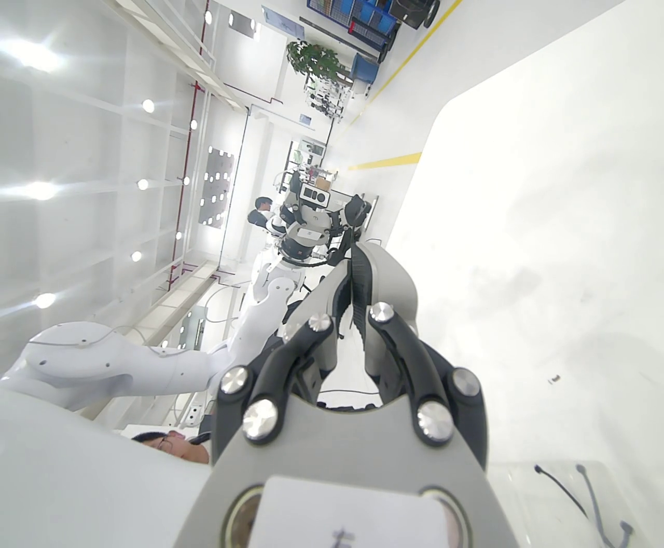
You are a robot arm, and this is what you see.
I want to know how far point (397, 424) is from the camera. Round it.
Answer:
0.06 m.
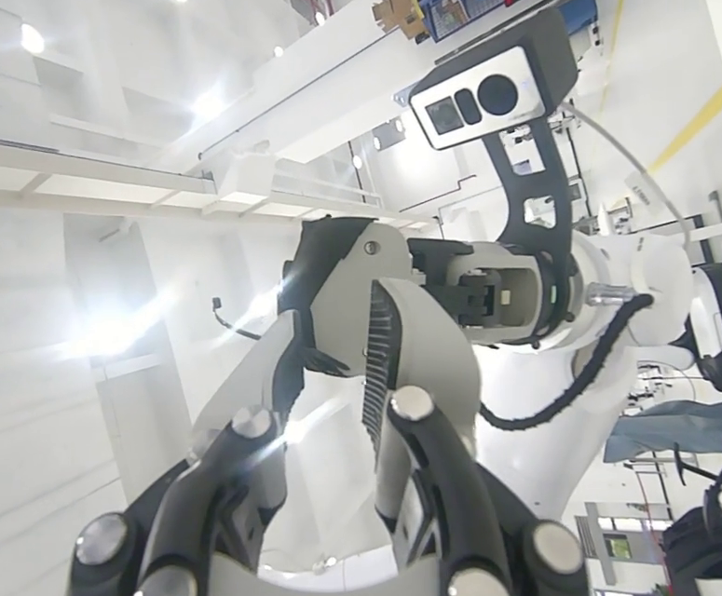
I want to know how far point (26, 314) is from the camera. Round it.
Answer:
3.84 m.
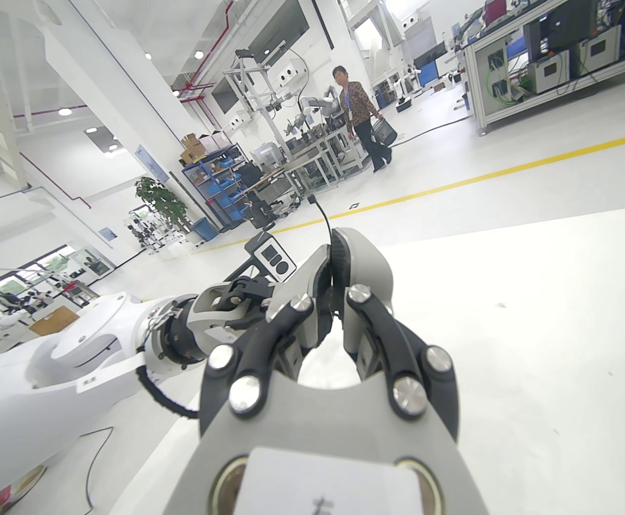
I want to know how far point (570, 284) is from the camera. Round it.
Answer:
0.28 m.
